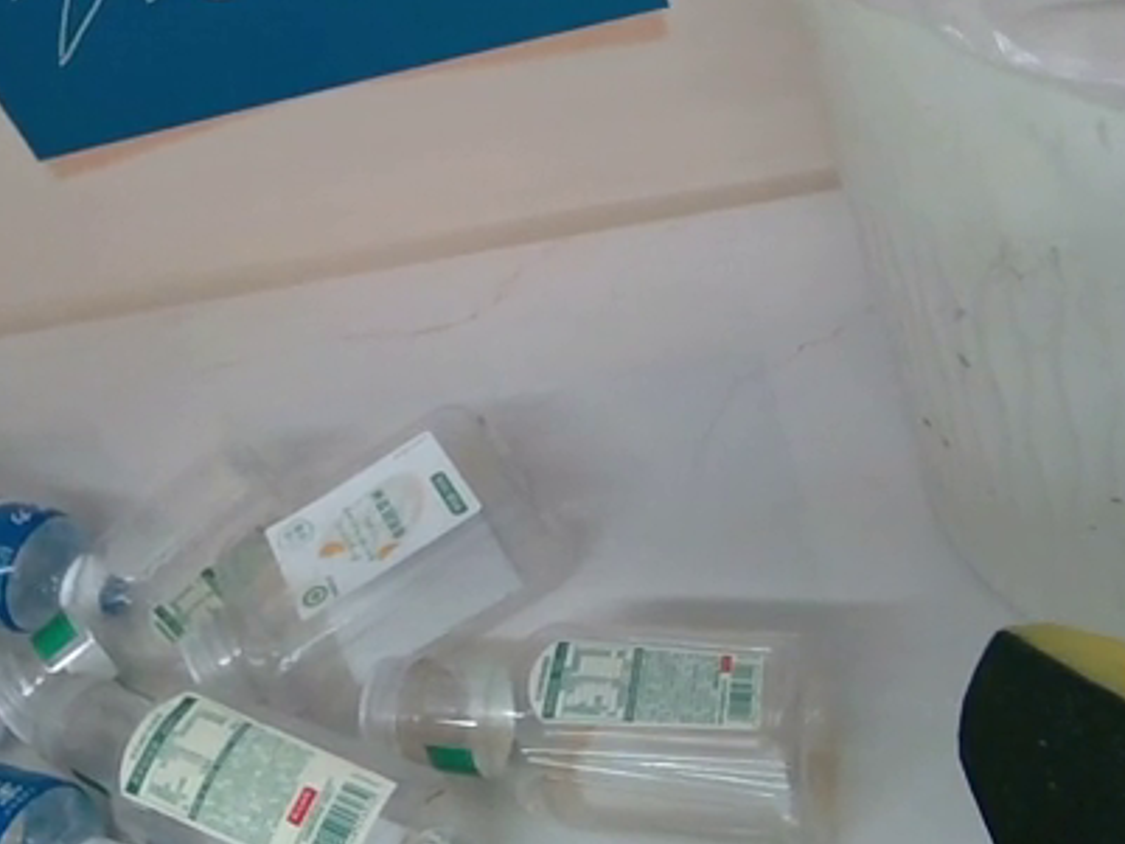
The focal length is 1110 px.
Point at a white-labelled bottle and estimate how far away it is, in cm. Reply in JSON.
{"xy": [618, 727], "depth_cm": 35.1}
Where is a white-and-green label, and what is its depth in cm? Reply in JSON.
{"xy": [206, 766], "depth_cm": 39.0}
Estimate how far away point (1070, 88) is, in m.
0.22
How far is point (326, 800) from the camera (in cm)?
36.0
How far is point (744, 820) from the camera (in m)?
0.35
